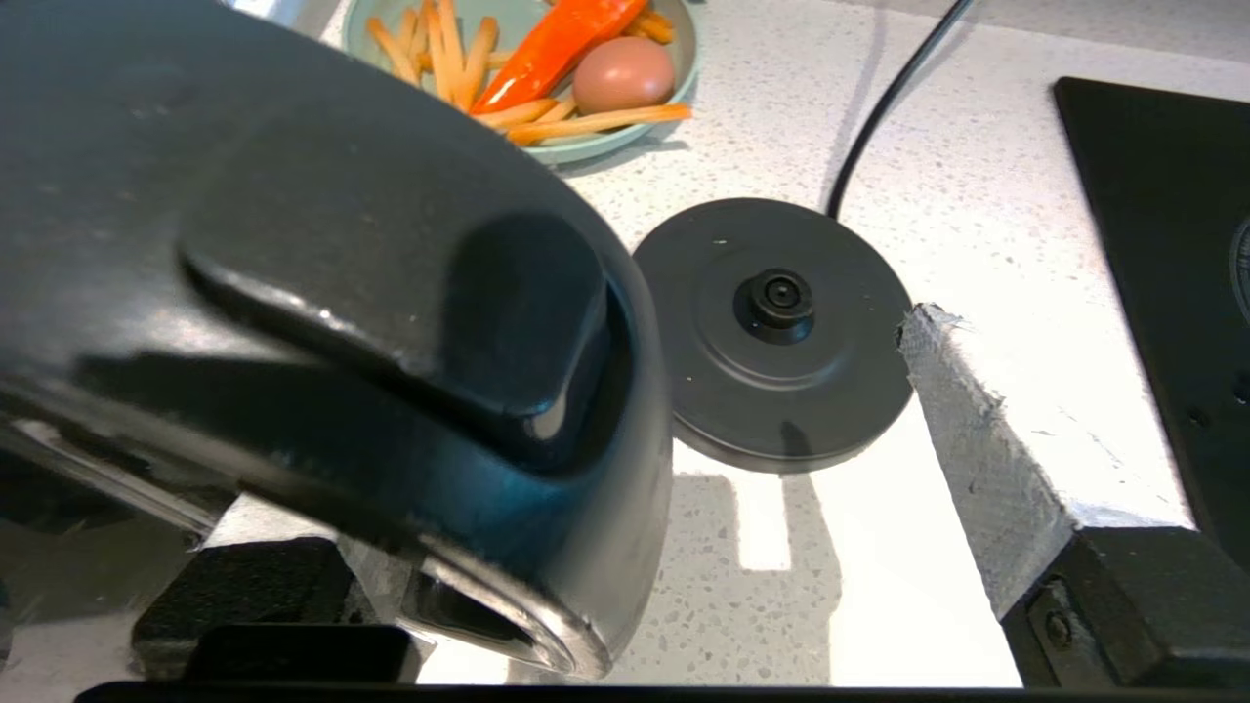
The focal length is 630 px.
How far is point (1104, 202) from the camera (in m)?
0.356
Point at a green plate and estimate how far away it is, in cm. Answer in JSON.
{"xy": [626, 137], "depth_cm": 32.6}
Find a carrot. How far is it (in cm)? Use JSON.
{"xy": [557, 44], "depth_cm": 33.9}
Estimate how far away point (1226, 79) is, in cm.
42.4
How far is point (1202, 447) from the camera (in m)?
0.287
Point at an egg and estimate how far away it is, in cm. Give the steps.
Pixel: (623, 74)
Endpoints: (571, 80), (674, 66)
Size in the image = sqrt((674 - 571)**2 + (80 - 66)**2) = 104 px
Physical size ~ 5.6 cm
Distance from the camera = focal length * physical size / size in the image = 630 * 5.6 / 104 = 33.9 cm
